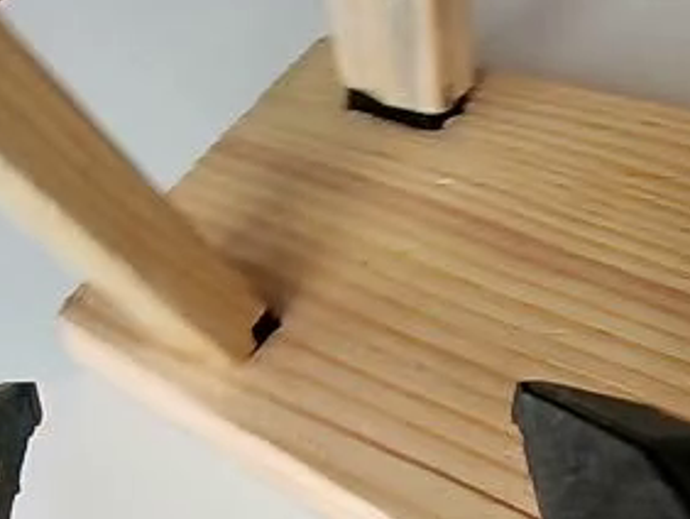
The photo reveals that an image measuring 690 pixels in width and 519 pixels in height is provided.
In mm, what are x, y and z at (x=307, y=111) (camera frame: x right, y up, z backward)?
(-13, 47, -245)

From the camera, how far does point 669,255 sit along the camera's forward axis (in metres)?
0.19

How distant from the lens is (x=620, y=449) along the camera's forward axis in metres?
0.08

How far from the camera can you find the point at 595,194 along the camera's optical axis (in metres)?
0.20

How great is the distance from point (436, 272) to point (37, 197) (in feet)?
0.34

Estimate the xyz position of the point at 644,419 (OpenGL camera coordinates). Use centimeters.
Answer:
(3.1, -1.7, -8.1)

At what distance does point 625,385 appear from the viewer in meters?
0.17

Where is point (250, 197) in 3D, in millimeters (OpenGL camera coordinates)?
(-28, 19, -224)

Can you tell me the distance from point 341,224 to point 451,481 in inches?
3.23

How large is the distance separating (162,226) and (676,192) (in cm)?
12.6

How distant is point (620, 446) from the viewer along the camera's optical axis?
76 millimetres

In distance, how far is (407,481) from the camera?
15.9cm

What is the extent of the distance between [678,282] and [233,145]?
0.436ft

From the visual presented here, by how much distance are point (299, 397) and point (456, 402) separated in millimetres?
37

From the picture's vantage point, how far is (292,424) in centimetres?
17.2

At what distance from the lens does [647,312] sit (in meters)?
0.18

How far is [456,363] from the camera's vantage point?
0.18 metres

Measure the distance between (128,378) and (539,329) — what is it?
113 millimetres
